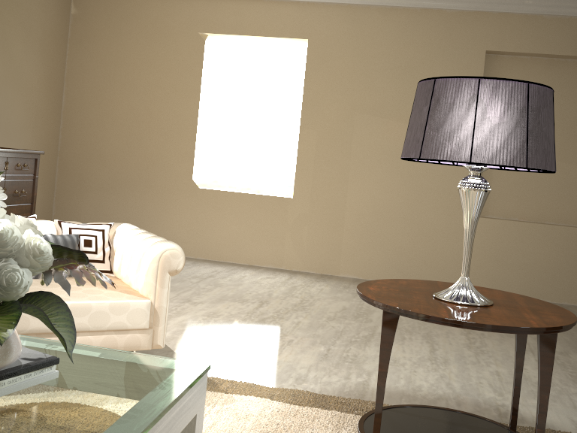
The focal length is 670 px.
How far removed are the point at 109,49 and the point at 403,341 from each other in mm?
3772

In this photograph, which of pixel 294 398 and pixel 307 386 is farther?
pixel 307 386

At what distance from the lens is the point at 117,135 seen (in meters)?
5.84

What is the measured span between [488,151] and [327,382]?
133 centimetres

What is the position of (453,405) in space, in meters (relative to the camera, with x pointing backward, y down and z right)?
(-2.68, 0.74, 0.65)

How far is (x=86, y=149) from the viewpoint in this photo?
589 cm

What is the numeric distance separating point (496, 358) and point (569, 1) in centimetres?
312

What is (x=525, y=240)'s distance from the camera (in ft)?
17.4

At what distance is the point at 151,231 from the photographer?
583 cm

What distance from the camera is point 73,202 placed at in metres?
5.94

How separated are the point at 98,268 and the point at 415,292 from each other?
132 cm

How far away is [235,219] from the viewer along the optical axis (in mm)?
5701

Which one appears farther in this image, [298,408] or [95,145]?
[95,145]

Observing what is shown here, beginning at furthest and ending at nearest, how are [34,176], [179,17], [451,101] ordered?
[179,17], [34,176], [451,101]

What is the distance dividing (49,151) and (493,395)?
14.3ft

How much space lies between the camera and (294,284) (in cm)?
499

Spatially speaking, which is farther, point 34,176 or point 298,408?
point 34,176

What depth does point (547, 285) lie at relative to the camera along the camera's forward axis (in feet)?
17.4

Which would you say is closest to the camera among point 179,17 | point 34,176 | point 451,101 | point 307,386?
point 451,101

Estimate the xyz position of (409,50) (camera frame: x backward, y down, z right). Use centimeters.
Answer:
(-537, -135, 99)

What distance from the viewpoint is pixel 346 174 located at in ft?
18.1

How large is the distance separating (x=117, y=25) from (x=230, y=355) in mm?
3790

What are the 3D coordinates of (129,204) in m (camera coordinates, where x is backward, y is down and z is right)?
(-5.85, -0.11, -1.40)
